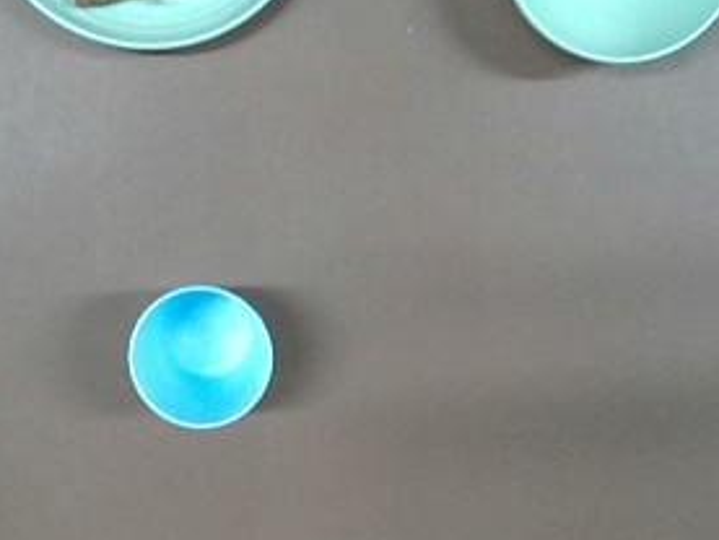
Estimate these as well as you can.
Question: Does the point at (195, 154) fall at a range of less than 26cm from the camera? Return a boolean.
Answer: false

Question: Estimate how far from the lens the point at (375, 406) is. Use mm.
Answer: Close to 631mm.

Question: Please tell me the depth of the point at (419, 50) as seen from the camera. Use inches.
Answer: Roughly 24.1in from the viewpoint.

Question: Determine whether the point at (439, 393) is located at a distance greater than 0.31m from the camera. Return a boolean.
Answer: true

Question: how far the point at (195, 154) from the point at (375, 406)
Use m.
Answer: Estimated: 0.191m.

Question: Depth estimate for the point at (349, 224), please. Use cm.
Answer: Roughly 61.9cm from the viewpoint.

